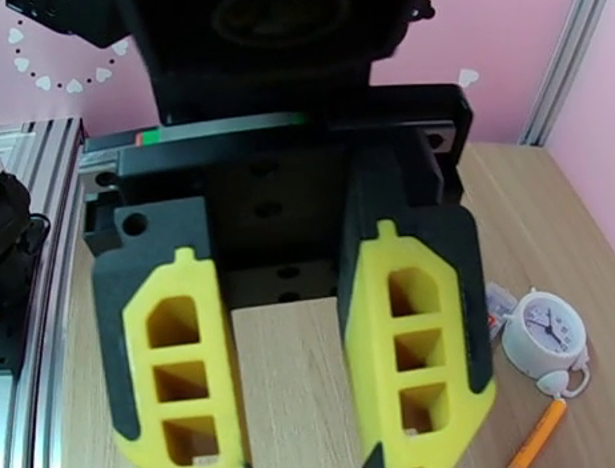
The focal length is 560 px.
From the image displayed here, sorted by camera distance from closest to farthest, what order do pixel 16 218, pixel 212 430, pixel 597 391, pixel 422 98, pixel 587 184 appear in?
pixel 212 430
pixel 422 98
pixel 16 218
pixel 597 391
pixel 587 184

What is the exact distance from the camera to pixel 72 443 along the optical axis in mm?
422

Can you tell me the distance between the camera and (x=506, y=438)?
0.485 meters

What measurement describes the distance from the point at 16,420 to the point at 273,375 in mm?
243

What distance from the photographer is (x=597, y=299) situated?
64.1 centimetres

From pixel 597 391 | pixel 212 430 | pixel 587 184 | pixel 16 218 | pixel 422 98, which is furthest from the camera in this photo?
pixel 587 184

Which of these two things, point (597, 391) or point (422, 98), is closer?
point (422, 98)

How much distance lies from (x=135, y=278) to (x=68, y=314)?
457mm

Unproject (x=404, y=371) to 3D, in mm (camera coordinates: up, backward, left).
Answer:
(-29, -118, -21)

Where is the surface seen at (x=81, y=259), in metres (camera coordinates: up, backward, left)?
(-0.022, -0.572, 0.244)

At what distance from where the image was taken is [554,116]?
2.889ft

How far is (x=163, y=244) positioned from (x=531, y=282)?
609 millimetres

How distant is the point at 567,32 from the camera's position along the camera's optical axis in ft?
2.607

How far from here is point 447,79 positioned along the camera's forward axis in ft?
2.761

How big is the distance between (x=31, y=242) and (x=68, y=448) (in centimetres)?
22.8

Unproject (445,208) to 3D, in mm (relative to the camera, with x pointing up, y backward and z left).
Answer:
(6, -121, -30)

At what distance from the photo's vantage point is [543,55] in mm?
828

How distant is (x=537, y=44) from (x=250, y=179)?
0.845 m

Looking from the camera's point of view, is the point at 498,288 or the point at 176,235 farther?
the point at 498,288

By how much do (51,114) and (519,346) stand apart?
697 millimetres

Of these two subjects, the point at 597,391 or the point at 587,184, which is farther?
the point at 587,184

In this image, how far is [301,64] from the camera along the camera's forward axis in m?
0.081

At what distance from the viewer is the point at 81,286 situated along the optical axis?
1.788ft
